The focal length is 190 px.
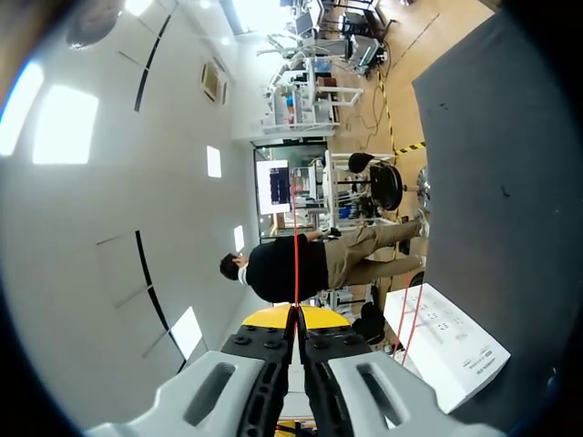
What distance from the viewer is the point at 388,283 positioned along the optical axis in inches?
82.11

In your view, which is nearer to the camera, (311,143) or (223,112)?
(223,112)

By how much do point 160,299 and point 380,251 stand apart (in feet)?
9.28

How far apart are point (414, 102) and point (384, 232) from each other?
1.17m

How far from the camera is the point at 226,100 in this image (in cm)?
361.5

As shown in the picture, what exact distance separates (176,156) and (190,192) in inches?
25.11

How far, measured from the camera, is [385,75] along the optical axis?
4.803 feet

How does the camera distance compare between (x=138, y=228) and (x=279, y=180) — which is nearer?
(x=138, y=228)

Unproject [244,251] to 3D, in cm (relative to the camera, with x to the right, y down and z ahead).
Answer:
(-140.5, 78.2, 505.4)

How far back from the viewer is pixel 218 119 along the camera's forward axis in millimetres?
3353

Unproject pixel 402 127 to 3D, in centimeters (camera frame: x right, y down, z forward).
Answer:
(102.8, -93.3, 149.1)

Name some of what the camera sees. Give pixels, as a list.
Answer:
- taut red tape (296, 263)

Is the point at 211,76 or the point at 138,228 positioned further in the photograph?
the point at 211,76

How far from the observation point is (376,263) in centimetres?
141.6

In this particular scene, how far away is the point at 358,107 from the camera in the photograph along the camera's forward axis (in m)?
2.51

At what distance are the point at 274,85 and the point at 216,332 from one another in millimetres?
4058

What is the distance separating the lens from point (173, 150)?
6.714ft

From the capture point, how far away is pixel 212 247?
326.0cm
